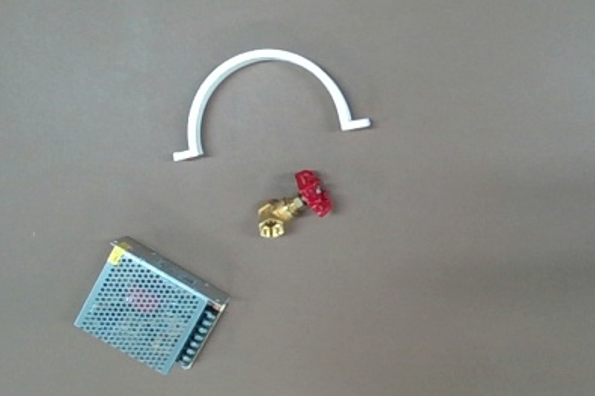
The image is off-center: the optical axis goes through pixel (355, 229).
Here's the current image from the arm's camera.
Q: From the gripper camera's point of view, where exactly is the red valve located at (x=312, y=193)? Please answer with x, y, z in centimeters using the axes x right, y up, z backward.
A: -4.2, 3.5, -57.0
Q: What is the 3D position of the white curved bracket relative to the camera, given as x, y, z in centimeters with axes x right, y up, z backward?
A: -9.6, 17.0, -57.3
